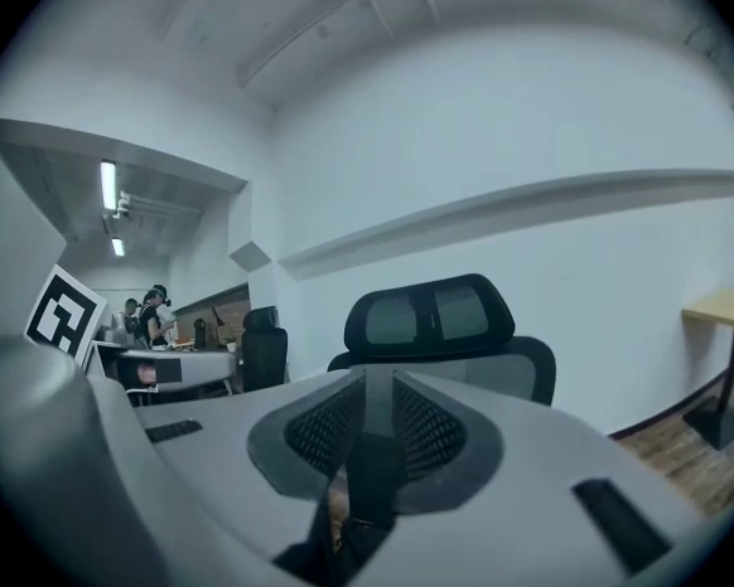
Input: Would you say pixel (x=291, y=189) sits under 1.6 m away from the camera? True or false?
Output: True.
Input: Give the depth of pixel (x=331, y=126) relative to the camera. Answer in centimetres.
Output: It's about 97.9 cm away.
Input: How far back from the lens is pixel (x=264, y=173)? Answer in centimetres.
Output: About 122.1 cm.
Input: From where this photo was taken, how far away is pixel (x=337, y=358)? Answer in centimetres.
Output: Pixel (x=337, y=358) sits about 46.1 cm away.
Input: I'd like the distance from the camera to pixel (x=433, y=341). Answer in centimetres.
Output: Around 37.5 cm.
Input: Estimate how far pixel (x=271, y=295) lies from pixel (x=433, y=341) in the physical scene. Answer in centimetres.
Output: I get 119.1 cm.
